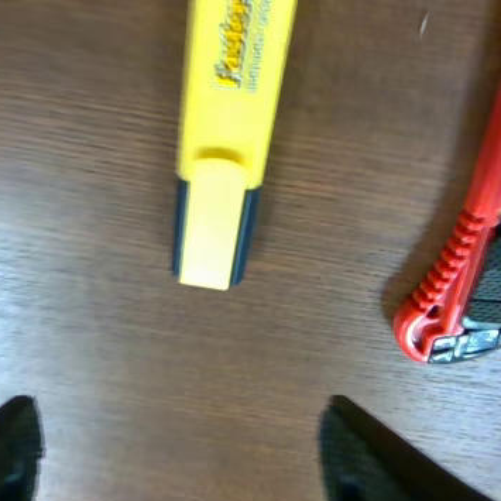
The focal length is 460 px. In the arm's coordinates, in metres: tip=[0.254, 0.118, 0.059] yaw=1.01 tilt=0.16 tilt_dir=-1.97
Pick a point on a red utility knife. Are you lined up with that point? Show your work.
Red utility knife: at (462, 316)
Going straight down, the gripper lands at: (210, 282)
Gap right in the picture ≈ 0.079 m
Gap up in the picture ≈ -0.008 m
Picture right, in the arm's axes = (cos(yaw), sin(yaw)) = (cos(1.01), sin(1.01)) = (0.532, 0.847)
Picture up, in the arm's axes = (-sin(yaw), cos(yaw)) = (-0.847, 0.532)
Move = gap right × picture right + gap up × picture up = 0.079 × (0.532, 0.847) + (-0.008) × (-0.847, 0.532) = (0.049, 0.063) m
New position = tip + move = (0.254, 0.118) + (0.049, 0.063) = (0.303, 0.181) m
Distance to move = √(0.049² + 0.063²) = 0.080 m
Lined up (within 0.02 m)? 0.080 ≥ 0.02, so no
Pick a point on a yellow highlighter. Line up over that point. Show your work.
Yellow highlighter: at (239, 28)
Going straight down, the gripper lands at: (210, 282)
Gap right in the picture ≈ 0.005 m
Gap up in the picture ≈ 0.071 m
Picture right, in the arm's axes = (cos(yaw), sin(yaw)) = (cos(1.01), sin(1.01)) = (0.532, 0.847)
Picture up, in the arm's axes = (-sin(yaw), cos(yaw)) = (-0.847, 0.532)
Move = gap right × picture right + gap up × picture up = 0.005 × (0.532, 0.847) + 0.071 × (-0.847, 0.532) = (-0.057, 0.042) m
New position = tip + move = (0.254, 0.118) + (-0.057, 0.042) = (0.197, 0.160) m
Distance to move = √((-0.057)² + 0.042²) = 0.071 m
Already lined up (within 0.02 m)? 0.071 ≥ 0.02, so no
